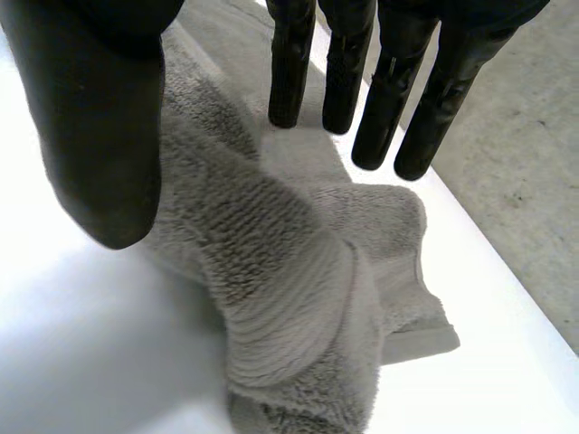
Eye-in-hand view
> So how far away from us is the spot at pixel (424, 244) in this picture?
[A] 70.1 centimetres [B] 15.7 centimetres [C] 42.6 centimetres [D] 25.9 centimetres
[C] 42.6 centimetres
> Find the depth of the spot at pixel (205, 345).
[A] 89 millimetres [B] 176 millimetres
[B] 176 millimetres
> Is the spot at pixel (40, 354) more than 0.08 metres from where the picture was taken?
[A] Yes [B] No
[A] Yes
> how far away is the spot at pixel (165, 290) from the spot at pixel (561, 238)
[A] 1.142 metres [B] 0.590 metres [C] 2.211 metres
[B] 0.590 metres
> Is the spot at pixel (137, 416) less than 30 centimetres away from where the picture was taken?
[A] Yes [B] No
[A] Yes
